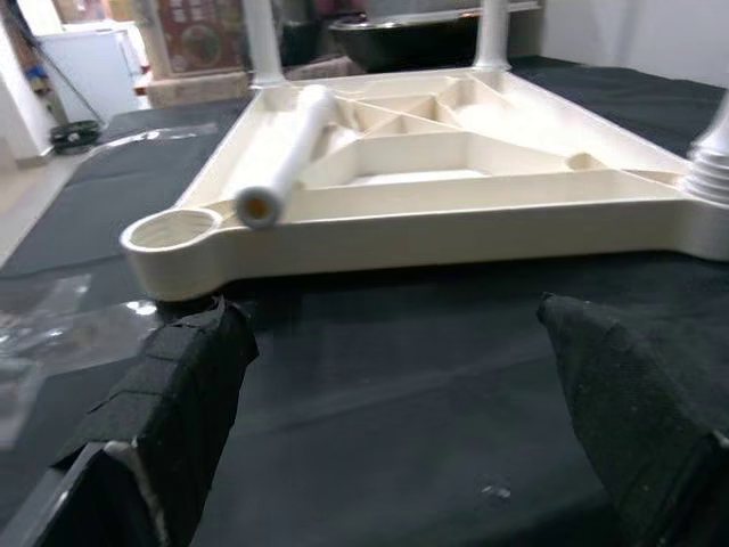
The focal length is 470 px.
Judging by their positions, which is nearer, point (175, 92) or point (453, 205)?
point (453, 205)

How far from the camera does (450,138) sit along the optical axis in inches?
14.67

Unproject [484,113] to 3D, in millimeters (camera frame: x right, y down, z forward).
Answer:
(125, -177, 512)

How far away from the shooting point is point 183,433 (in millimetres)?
70

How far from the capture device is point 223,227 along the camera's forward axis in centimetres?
25.6

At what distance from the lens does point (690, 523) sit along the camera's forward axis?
2.48 inches

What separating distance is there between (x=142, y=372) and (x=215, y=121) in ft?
2.075

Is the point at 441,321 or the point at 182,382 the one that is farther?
the point at 441,321

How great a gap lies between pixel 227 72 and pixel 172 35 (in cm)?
13.3

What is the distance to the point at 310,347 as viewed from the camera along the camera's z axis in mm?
217

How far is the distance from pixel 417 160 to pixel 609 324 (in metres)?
0.320

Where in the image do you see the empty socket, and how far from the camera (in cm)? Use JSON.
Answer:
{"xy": [171, 233], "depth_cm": 26.7}

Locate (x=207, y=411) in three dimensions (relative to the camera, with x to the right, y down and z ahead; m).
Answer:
(-0.028, 0.023, 0.079)

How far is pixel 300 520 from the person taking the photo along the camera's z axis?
14.7 centimetres

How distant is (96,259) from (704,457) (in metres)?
0.344

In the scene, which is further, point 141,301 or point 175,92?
point 175,92

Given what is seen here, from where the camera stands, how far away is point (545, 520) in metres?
0.145

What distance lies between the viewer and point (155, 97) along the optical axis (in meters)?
1.033
